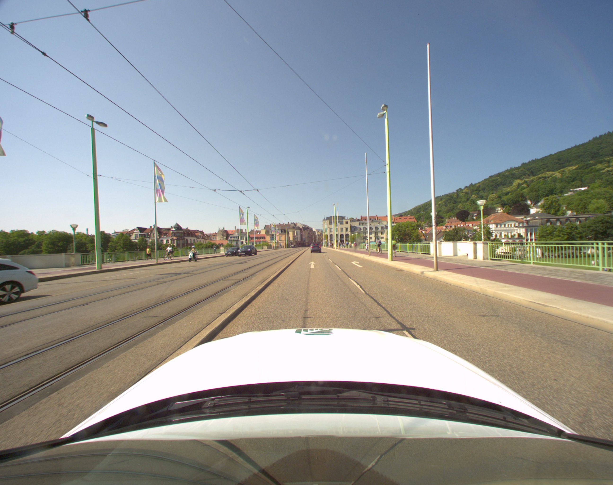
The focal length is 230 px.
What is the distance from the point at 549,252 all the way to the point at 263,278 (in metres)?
12.1

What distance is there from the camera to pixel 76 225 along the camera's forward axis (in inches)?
756

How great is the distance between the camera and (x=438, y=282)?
837 cm

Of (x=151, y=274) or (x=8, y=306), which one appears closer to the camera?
(x=8, y=306)

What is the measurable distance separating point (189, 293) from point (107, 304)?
1.92 metres

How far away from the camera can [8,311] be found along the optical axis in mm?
5456

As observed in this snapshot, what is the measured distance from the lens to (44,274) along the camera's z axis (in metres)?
7.80

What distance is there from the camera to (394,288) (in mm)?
7461

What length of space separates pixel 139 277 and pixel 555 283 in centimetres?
1675

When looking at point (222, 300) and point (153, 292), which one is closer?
point (222, 300)

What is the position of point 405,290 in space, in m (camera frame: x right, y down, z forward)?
(2.91, 1.50, 7.08)

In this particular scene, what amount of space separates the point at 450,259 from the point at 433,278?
22.0 ft

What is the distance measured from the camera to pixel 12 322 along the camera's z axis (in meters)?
4.67

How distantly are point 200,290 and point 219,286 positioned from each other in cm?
65

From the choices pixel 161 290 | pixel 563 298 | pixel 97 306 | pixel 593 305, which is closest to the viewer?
pixel 593 305

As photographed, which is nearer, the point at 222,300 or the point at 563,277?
the point at 222,300

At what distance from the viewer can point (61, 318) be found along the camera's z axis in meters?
4.83

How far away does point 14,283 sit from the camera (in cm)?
701

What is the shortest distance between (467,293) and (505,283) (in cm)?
142

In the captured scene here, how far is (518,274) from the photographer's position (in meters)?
8.02

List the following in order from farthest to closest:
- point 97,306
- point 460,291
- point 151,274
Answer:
point 151,274, point 460,291, point 97,306

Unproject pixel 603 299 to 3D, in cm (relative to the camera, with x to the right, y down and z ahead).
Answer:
(617, 121, 484)

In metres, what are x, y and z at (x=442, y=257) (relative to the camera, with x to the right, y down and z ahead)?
(9.27, 1.15, 16.11)
